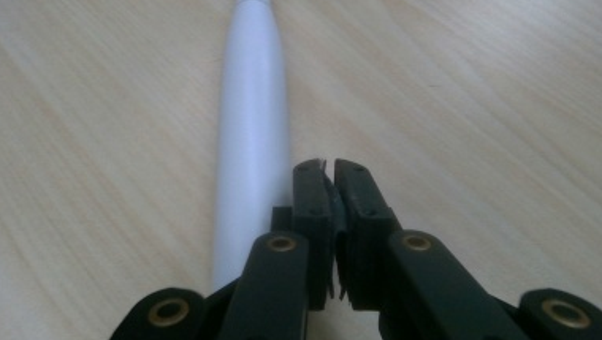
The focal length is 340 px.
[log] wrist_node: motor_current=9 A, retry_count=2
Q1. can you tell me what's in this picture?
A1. a black gripper is next to a long, smooth white object lying on a pale wood-grain surface.

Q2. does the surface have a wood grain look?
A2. yes, it has a pale wood grain pattern.

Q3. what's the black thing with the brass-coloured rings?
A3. a robot gripper

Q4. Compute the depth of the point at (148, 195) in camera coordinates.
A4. about 12.5 cm

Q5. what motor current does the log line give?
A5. 9 A

